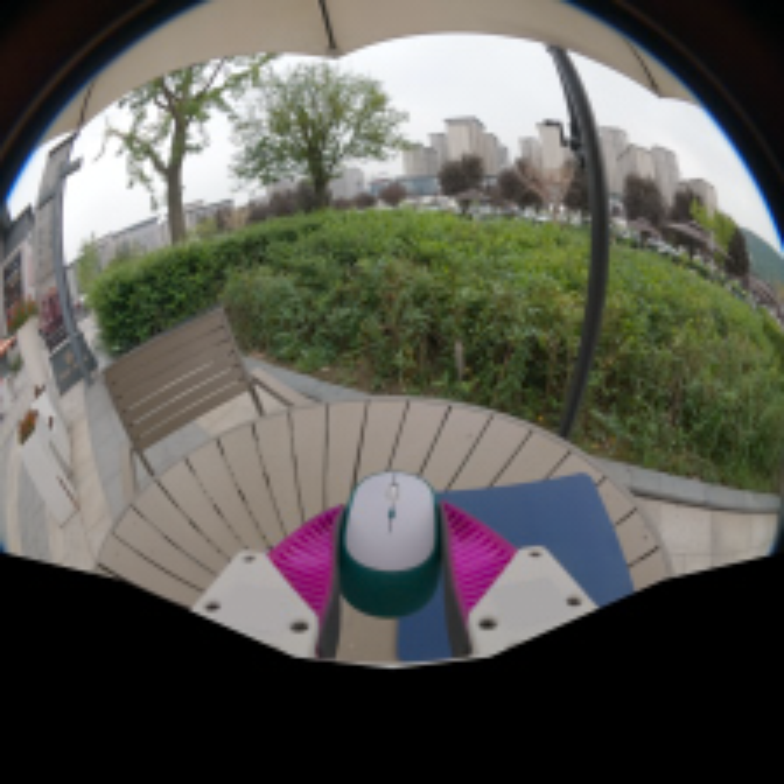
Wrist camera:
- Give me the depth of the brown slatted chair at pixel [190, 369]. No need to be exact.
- About 790 mm from the camera.
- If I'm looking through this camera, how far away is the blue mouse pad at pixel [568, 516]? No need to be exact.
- 295 mm or so.
